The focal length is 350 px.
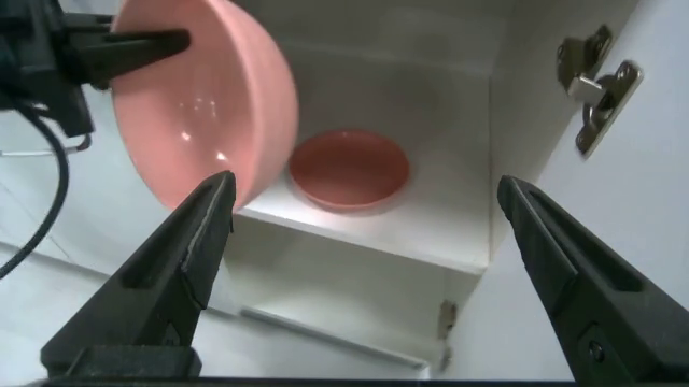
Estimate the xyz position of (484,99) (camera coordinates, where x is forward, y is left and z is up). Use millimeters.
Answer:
(659, -266, 182)

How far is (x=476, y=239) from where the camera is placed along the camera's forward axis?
41.9cm

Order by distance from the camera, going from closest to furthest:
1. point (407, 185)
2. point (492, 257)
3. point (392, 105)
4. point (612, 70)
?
point (612, 70) < point (492, 257) < point (407, 185) < point (392, 105)

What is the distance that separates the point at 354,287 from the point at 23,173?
55.1 cm

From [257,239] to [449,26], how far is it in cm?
59.2

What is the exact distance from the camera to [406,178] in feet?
1.570

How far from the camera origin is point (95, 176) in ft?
1.401

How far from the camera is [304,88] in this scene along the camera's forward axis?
2.255 feet

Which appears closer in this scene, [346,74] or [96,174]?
[96,174]

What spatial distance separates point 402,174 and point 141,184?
1.069 ft

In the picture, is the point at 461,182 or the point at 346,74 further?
the point at 346,74

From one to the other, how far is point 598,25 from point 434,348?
0.497 metres

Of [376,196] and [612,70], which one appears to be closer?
[612,70]

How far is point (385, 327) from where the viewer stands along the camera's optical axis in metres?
0.634

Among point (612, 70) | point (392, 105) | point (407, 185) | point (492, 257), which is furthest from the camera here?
point (392, 105)

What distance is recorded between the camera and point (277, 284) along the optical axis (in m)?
0.692

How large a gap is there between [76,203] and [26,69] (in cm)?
35.9

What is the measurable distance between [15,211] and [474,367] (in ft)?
2.384

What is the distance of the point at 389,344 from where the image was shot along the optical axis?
0.613 meters

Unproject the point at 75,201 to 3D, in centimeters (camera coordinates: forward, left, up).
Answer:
(48.6, 37.7, -0.8)

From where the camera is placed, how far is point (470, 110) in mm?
636

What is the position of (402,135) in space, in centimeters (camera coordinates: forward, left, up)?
(58.1, -9.6, 9.9)

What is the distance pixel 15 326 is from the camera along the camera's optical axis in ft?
2.524
